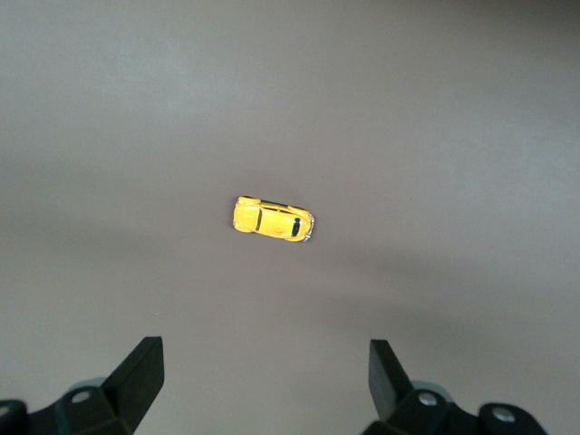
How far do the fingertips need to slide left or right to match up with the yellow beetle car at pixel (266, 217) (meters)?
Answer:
left: 0.019 m
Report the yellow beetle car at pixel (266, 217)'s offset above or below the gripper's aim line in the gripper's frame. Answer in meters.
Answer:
up: 0.026 m
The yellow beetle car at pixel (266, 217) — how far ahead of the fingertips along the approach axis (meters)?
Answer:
0.301 m
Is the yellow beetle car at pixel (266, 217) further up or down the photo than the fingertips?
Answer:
up
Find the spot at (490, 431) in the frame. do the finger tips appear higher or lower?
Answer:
higher
